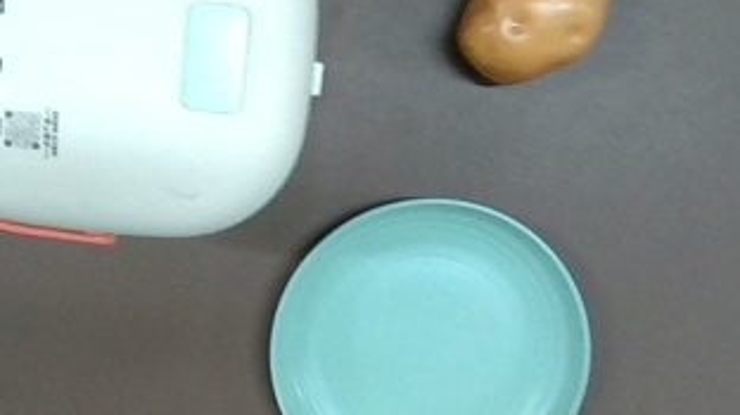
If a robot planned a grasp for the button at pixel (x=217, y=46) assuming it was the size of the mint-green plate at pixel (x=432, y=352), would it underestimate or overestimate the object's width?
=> Overestimate.
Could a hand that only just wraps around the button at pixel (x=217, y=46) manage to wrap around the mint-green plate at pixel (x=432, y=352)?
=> No.
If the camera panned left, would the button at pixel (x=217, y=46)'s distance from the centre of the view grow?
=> No.
